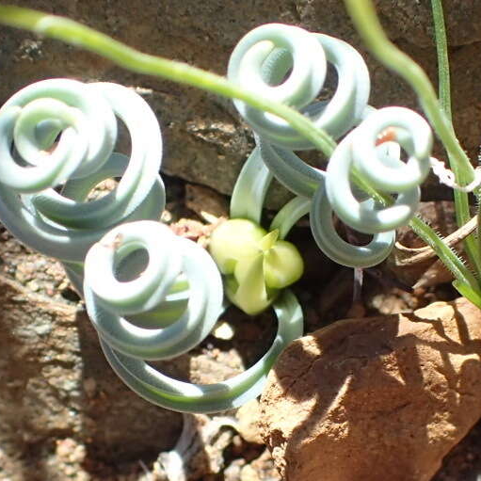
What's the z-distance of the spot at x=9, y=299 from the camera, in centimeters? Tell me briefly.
Estimated at 34.4 centimetres.
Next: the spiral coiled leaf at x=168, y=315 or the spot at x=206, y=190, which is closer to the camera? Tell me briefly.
The spiral coiled leaf at x=168, y=315, I think.
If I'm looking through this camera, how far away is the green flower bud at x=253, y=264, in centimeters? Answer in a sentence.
The green flower bud at x=253, y=264 sits about 32.4 centimetres away.
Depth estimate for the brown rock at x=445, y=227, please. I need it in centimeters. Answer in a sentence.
It's 33.7 centimetres away.
